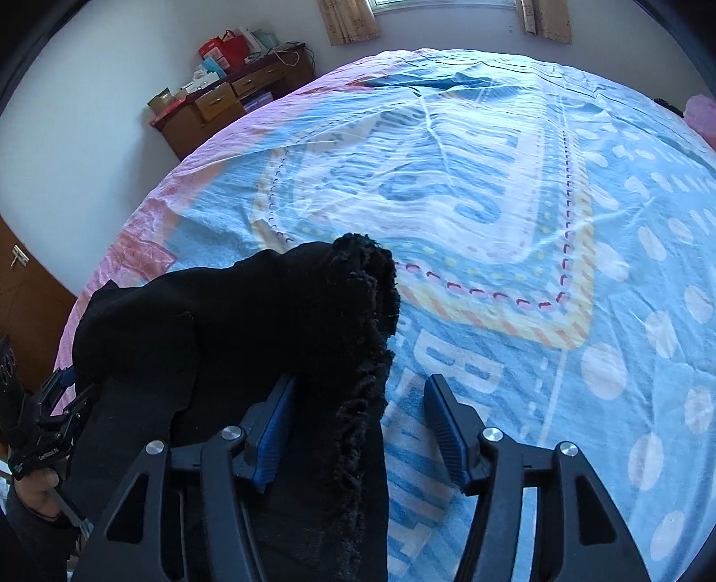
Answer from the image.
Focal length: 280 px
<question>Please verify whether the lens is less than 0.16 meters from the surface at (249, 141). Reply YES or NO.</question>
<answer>NO</answer>
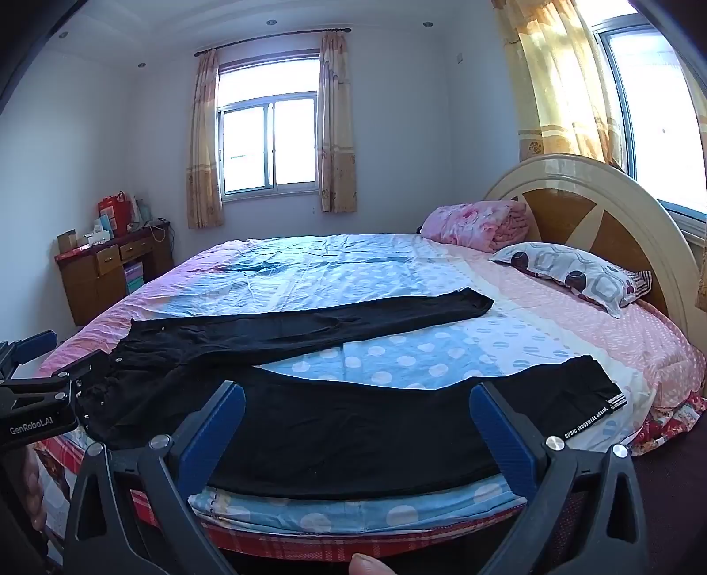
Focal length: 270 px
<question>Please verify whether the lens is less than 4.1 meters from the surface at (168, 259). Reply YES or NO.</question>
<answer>YES</answer>
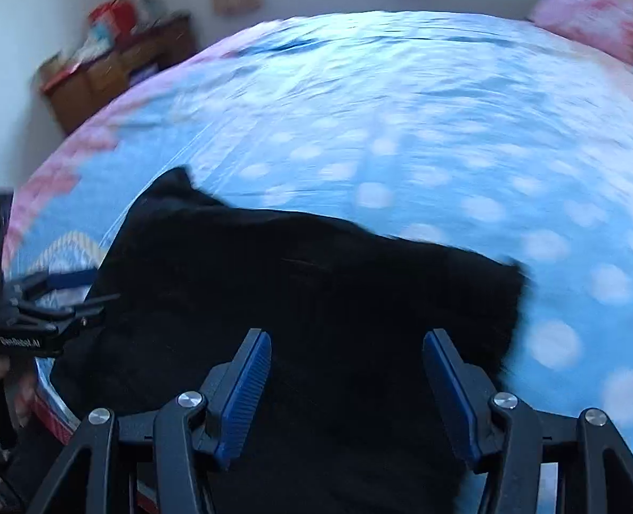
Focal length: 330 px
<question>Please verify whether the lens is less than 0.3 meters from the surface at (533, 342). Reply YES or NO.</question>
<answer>YES</answer>
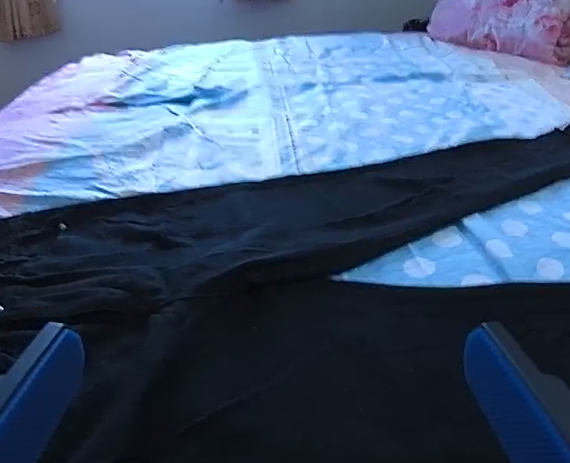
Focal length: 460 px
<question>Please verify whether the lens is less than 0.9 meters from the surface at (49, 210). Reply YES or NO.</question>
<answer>YES</answer>
